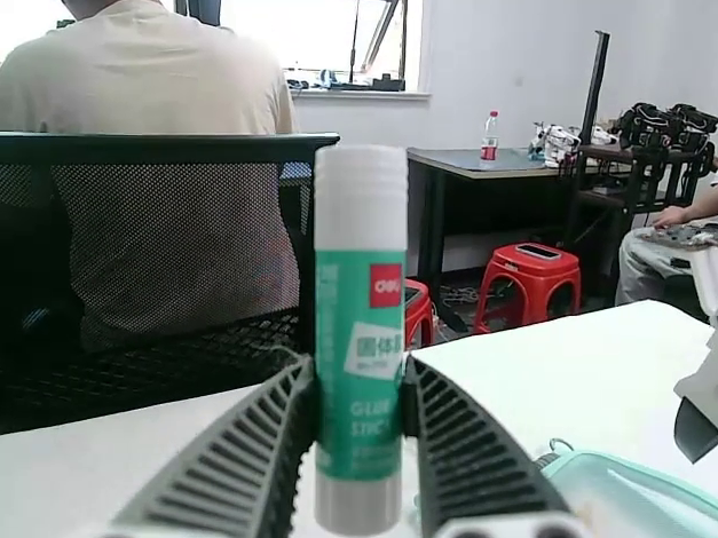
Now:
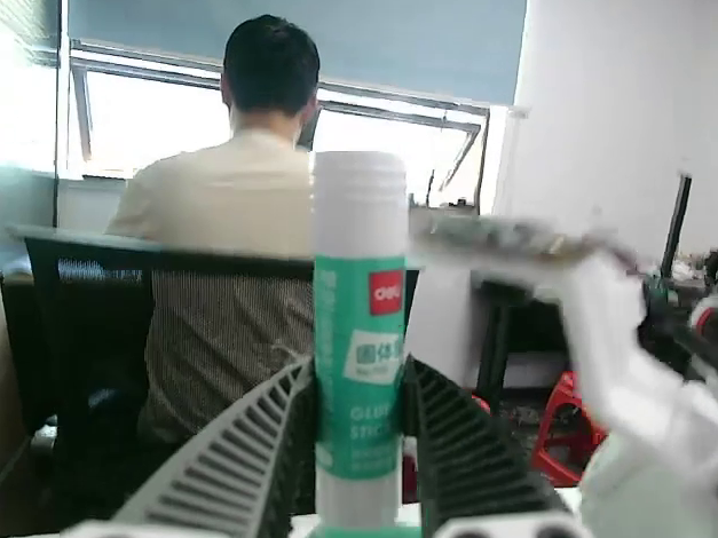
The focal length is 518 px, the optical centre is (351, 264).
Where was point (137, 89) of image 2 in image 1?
out of view
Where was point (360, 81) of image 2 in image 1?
out of view
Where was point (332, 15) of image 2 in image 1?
out of view
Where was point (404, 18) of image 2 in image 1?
out of view
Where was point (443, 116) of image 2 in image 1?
out of view
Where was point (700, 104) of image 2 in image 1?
out of view
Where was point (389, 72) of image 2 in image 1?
out of view
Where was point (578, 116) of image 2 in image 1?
out of view
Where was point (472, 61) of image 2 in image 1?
out of view
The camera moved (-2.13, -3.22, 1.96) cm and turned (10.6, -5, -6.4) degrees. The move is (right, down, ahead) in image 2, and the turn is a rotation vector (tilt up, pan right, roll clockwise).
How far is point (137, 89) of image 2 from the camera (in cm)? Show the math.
Match in image 1: out of view, so can't triangulate
Depth ~ 188.7 cm
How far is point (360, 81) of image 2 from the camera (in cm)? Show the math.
Match in image 1: out of view, so can't triangulate
Depth ~ 200.6 cm
